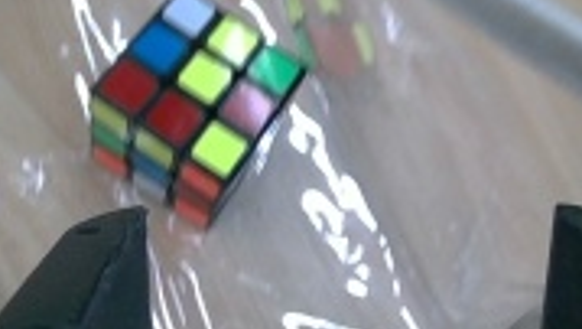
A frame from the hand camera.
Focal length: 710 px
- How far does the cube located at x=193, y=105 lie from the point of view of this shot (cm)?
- Around 24.0 centimeters.
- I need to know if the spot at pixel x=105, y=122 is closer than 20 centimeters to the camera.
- No.
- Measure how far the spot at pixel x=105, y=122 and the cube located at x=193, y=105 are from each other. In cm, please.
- Around 3.2 centimeters.
